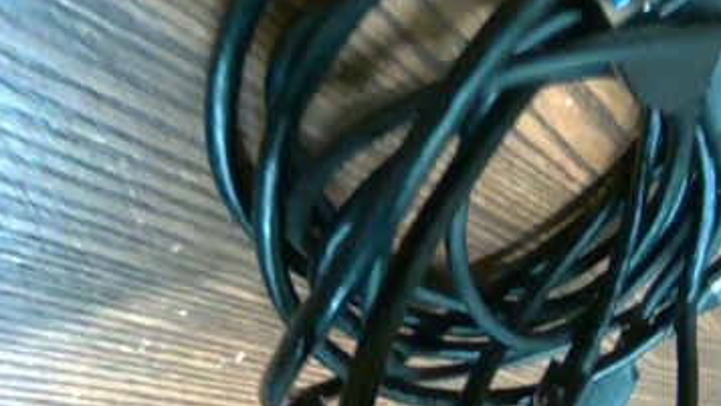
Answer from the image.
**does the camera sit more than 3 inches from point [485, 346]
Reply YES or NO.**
YES

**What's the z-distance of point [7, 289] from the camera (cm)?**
12.1 centimeters

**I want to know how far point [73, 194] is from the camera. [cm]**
11.3 centimeters

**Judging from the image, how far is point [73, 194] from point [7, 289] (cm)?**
2.3 centimeters

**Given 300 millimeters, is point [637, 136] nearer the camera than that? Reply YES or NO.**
YES

